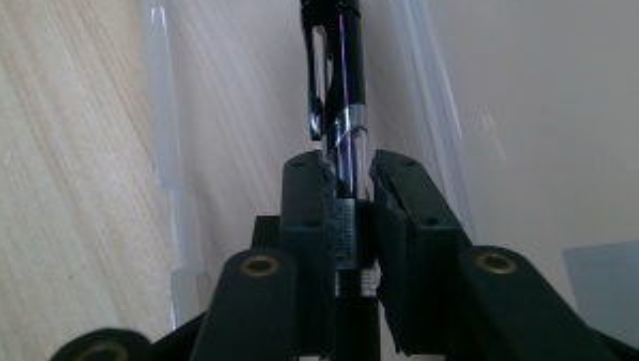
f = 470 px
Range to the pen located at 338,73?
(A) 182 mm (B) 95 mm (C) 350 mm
B
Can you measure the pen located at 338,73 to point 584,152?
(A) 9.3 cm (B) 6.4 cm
A
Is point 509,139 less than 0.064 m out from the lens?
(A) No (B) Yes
A
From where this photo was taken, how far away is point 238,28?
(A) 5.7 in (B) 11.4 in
A
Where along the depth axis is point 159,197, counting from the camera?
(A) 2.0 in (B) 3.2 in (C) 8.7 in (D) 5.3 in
D
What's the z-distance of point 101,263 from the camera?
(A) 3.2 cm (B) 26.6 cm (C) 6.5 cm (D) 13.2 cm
D
